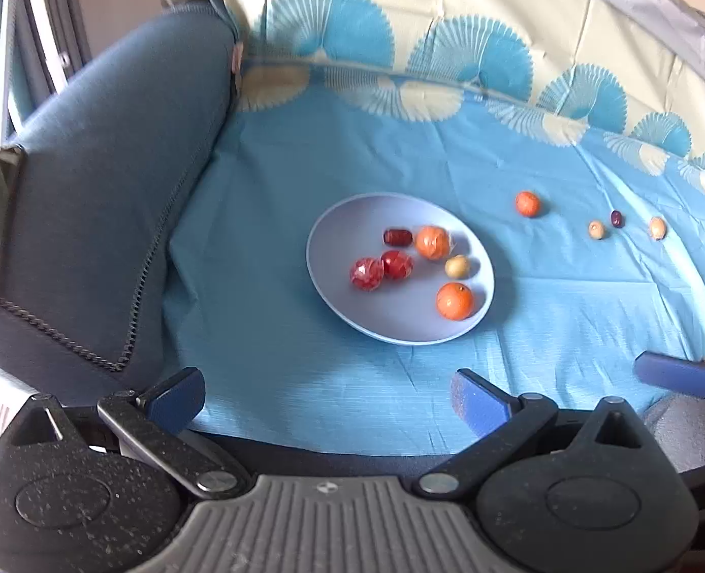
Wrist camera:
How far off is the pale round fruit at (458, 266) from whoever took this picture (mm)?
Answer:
Maybe 390 millimeters.
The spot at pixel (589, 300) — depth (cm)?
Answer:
It's about 41.0 centimeters away.
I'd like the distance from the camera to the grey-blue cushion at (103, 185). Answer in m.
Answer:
About 0.259 meters.
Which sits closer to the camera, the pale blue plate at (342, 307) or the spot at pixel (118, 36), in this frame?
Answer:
Going with the pale blue plate at (342, 307).
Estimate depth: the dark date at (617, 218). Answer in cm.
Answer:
That's 50.4 centimeters.
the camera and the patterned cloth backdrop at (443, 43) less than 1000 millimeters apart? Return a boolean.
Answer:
true
